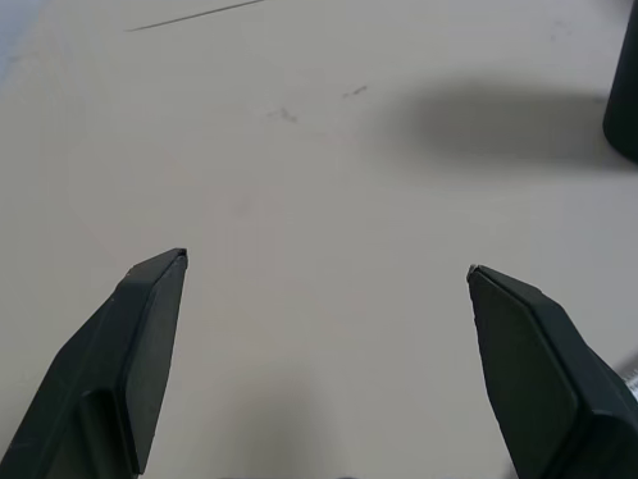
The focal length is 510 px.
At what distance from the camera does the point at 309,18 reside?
43.1cm

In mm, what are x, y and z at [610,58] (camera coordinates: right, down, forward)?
(175, -109, 315)

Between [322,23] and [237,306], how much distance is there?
0.912 feet

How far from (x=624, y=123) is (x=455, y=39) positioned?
0.156 m

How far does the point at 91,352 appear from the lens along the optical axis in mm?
82

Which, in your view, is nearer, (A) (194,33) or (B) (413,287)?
(B) (413,287)

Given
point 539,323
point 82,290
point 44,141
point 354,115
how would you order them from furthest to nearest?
point 44,141 → point 354,115 → point 82,290 → point 539,323

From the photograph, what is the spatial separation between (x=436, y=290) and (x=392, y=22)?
0.833 feet

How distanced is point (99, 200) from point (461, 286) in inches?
9.21

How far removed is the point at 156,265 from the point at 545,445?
8.5cm

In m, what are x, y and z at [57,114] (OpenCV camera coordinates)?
(-0.224, -0.107, 0.414)

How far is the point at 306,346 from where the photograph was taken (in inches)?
8.79

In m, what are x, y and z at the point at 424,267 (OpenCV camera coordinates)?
(0.049, 0.013, 0.241)

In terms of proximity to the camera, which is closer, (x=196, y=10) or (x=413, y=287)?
(x=413, y=287)

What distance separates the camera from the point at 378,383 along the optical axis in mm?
207

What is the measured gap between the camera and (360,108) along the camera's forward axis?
0.333 meters

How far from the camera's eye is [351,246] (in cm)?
25.7

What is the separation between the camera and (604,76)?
0.306 m

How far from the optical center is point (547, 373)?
91mm

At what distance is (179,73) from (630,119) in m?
0.323

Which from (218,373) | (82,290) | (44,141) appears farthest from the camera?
(44,141)

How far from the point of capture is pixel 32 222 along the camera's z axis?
0.323 meters

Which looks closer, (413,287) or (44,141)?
(413,287)
